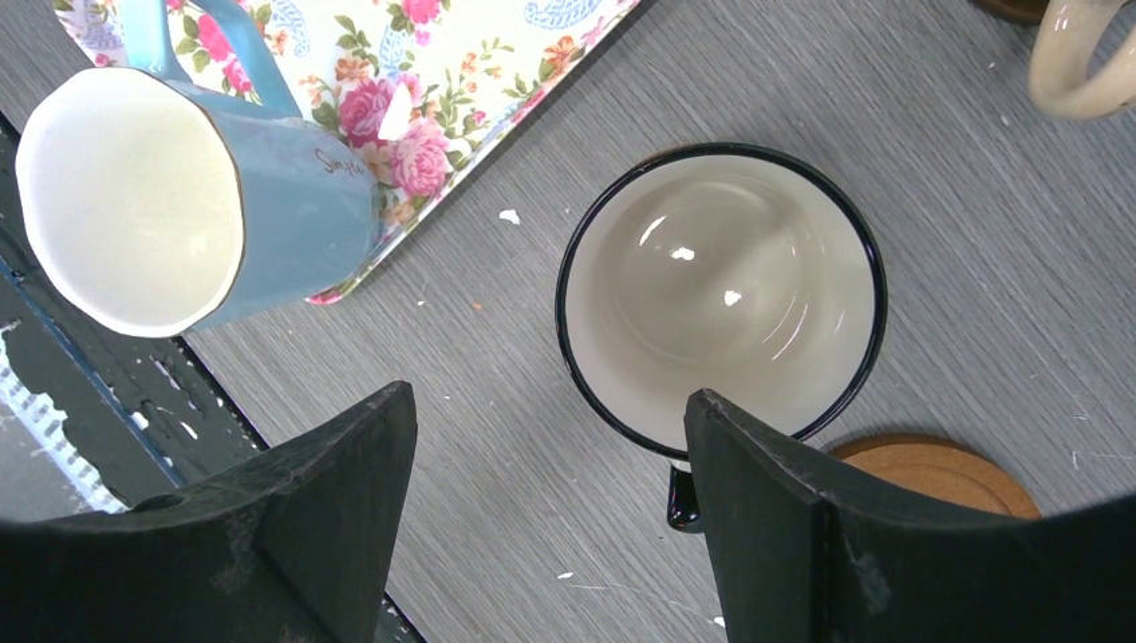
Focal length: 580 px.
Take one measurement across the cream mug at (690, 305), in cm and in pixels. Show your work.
Real size ≈ 8.7 cm
Edges: (559, 340), (879, 257)
Apparent size = √((879 − 559)² + (340 − 257)²) = 331 px
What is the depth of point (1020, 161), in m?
0.224
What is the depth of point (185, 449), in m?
0.335
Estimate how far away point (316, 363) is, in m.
0.308
